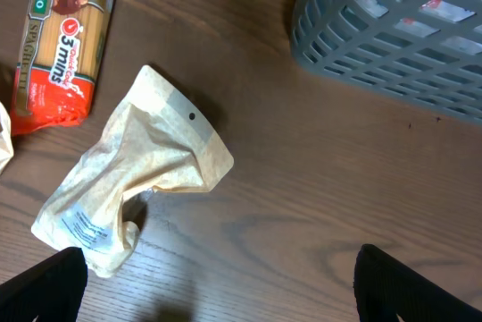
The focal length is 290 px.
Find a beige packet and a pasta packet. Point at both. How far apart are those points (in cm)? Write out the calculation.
Beige packet: pixel (160, 151), depth ≈ 29.5 cm
Pasta packet: pixel (61, 55), depth ≈ 29.7 cm
Offset in the image plane ≈ 14.3 cm
Depth offset = 29.7 - 29.5 = 0.2 cm
Total distance = √(offset in the image plane² + depth offset²) = √(14.3² + 0.2²) = 14.3 cm
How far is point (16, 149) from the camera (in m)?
0.326
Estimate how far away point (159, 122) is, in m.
0.318
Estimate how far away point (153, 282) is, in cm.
33.5
